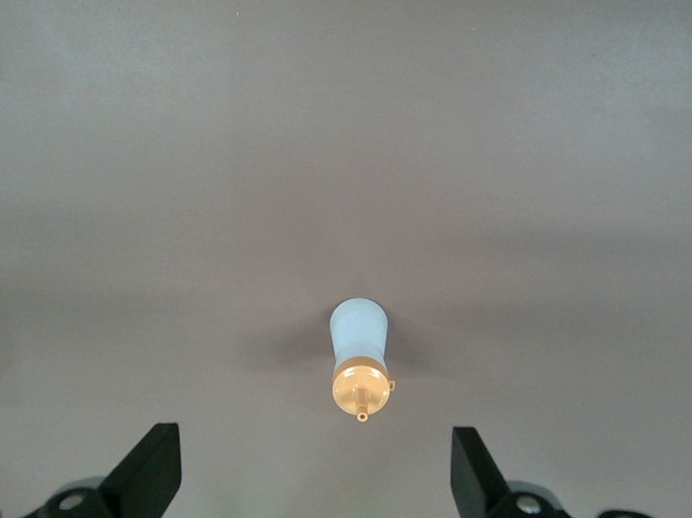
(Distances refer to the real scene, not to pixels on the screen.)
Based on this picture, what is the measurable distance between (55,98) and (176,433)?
1.598ft

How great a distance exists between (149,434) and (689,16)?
61.7 cm

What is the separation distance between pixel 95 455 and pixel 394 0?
2.245 ft

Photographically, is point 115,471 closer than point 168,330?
Yes

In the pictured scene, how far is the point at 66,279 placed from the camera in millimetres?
562

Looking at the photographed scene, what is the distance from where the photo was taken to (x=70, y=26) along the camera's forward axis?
1.596 feet

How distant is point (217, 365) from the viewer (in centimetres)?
59.1

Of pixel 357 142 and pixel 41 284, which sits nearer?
pixel 357 142

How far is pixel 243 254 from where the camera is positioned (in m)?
0.55

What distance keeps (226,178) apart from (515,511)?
0.48 meters

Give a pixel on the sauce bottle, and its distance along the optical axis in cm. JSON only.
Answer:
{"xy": [359, 352], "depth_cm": 44.8}

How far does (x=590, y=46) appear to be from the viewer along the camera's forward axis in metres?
0.49

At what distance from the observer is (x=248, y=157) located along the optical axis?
0.52 meters

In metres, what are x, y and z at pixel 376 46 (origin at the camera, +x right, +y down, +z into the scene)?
(0.032, -0.224, 0.489)

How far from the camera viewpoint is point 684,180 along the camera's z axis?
52.2 centimetres

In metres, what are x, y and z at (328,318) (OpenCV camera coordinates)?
(-0.021, 0.074, 0.572)

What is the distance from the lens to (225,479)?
640 millimetres

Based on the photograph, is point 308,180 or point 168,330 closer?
point 308,180
